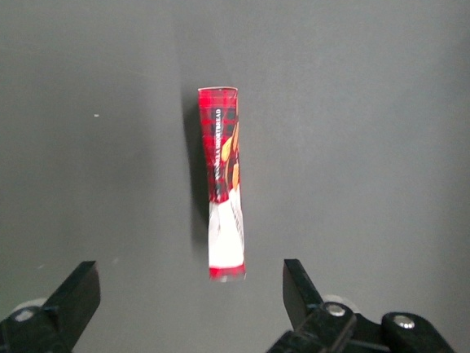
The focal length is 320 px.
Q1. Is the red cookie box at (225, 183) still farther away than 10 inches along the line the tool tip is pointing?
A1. no

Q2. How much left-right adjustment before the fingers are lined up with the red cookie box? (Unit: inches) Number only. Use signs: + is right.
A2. 1.1

